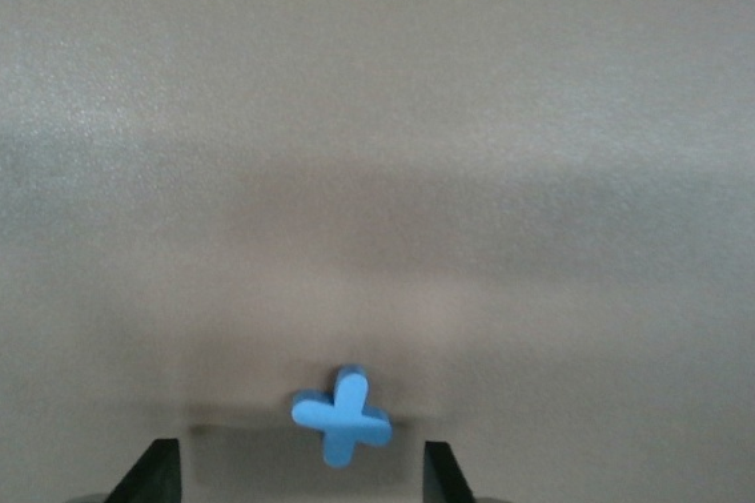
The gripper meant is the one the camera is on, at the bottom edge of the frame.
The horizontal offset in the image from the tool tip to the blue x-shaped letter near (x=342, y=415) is 13 millimeters right.
